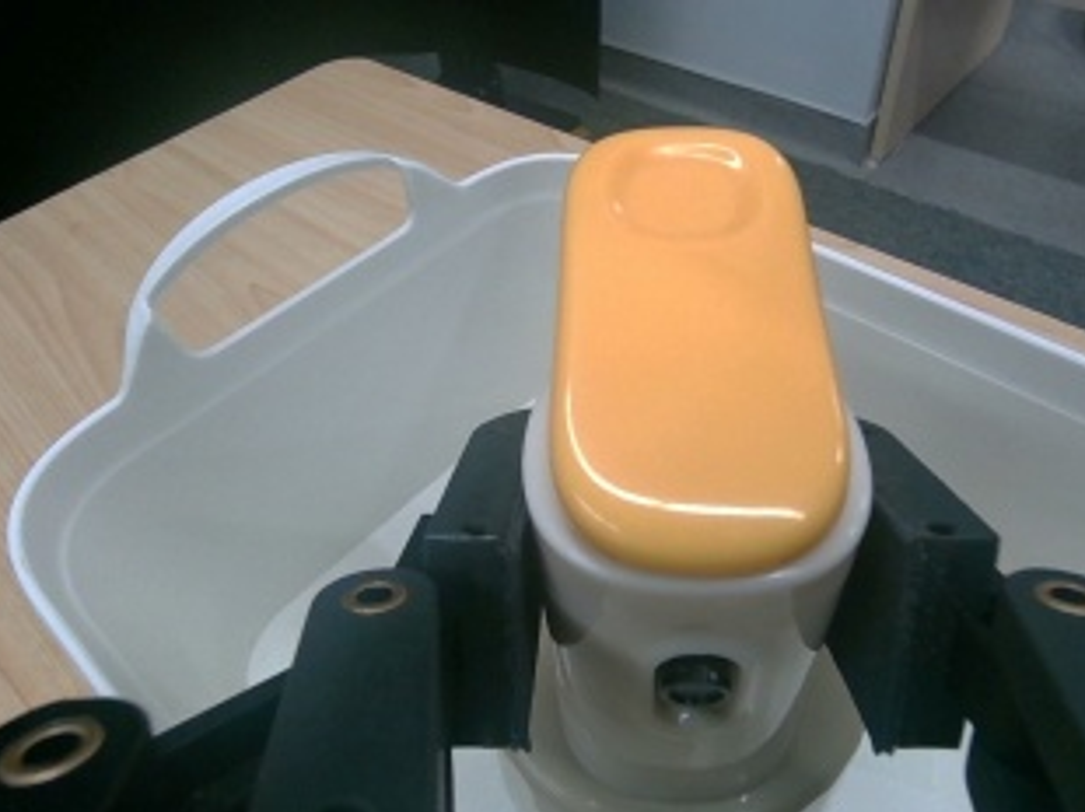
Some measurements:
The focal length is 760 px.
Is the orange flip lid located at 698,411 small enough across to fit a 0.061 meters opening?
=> yes
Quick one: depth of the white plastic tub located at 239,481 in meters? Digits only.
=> 0.200
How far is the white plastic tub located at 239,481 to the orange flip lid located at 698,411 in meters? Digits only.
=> 0.167
